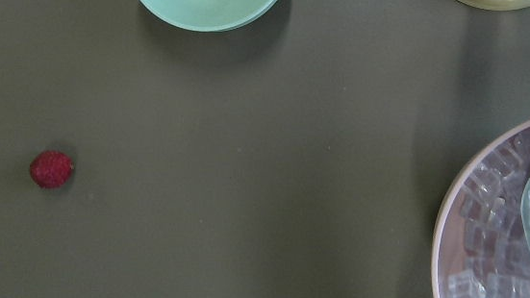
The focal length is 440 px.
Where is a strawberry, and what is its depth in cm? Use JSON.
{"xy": [51, 168], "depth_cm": 36.4}
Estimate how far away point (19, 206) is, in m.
0.390
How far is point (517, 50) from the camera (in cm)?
36.7
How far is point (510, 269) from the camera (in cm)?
30.3
